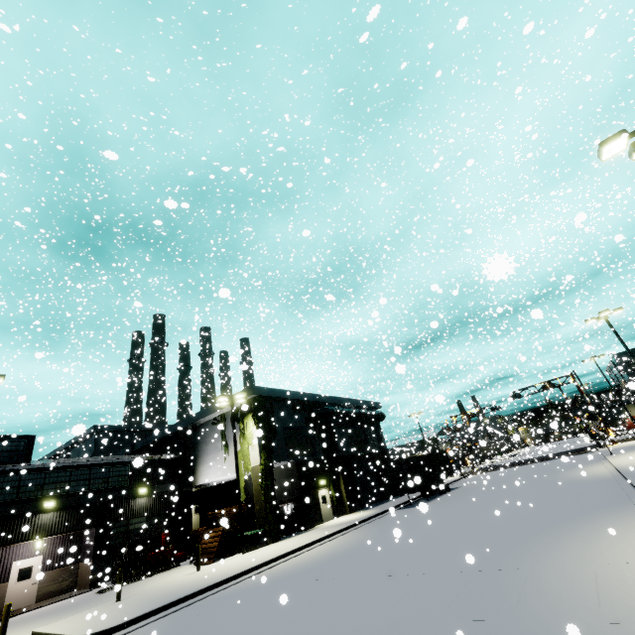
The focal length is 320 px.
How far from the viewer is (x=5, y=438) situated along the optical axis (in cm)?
2256

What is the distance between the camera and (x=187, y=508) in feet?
90.2

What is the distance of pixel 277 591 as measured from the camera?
36.5 feet

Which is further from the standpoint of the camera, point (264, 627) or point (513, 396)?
point (513, 396)

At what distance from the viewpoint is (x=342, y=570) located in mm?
11992

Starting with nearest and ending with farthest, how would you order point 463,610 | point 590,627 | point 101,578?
point 590,627, point 463,610, point 101,578

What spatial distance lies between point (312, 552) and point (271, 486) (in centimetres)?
687

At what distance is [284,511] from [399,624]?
2203cm

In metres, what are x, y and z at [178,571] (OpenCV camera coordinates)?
(-8.62, 15.73, 19.62)

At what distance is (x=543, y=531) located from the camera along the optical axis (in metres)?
11.0

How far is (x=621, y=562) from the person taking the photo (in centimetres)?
727

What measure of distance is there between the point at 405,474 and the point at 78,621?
71.5 ft

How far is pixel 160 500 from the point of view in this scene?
25.7 metres

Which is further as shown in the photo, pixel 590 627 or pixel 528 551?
pixel 528 551

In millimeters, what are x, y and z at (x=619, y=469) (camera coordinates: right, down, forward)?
(17366, 8754, 18250)

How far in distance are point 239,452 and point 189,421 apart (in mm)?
6761

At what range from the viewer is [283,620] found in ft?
27.6

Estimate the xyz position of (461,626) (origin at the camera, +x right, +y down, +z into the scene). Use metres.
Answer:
(2.77, 5.93, 6.09)

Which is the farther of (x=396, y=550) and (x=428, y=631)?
(x=396, y=550)

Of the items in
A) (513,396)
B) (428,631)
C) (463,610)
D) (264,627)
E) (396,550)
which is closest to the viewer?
(428,631)

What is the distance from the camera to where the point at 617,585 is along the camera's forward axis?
20.6 ft

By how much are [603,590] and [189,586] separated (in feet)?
49.2

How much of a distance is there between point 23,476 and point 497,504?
95.9 ft
